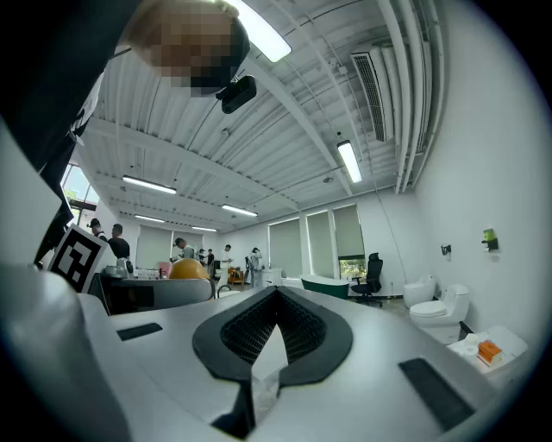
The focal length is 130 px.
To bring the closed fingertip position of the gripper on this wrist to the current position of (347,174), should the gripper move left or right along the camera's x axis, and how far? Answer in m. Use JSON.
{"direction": "right", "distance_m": 1.548}

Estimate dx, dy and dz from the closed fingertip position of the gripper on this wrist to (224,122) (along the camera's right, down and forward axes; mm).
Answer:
(-672, -1348, 1277)

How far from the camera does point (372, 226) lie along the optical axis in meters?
2.83

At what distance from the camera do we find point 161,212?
402.2 centimetres

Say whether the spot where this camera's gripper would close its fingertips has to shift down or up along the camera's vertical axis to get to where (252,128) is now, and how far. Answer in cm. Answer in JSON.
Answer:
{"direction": "up", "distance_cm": 132.2}

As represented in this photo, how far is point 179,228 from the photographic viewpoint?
504.5 centimetres

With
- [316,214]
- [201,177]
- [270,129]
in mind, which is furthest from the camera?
[316,214]

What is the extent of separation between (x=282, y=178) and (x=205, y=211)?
10.581 ft

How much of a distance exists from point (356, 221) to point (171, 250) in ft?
23.78

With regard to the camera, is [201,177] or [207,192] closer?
[201,177]

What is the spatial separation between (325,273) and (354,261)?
2.841ft

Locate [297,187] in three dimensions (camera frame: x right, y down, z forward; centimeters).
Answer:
(49.7, -84.0, 313.1)

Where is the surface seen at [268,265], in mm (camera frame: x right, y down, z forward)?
(-314, 1652, 4783)

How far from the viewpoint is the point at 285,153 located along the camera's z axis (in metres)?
2.03

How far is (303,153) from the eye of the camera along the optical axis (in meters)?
2.02

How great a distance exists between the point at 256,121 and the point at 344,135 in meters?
1.29

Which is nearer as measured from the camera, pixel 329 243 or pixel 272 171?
pixel 272 171

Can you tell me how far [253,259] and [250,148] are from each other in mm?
3292

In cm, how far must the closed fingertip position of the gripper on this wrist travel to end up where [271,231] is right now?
499.9

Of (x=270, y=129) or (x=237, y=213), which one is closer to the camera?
(x=270, y=129)

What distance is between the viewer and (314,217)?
403.7 cm

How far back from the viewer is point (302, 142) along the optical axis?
180.7cm

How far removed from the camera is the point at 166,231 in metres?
4.81

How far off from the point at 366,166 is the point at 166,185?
4541 millimetres

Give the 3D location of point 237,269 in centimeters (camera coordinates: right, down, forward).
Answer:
(-163.2, 199.1, 510.8)

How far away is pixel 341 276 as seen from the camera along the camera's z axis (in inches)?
125.88

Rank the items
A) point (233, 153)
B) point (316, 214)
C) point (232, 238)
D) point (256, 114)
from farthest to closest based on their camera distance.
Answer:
point (232, 238) → point (316, 214) → point (233, 153) → point (256, 114)
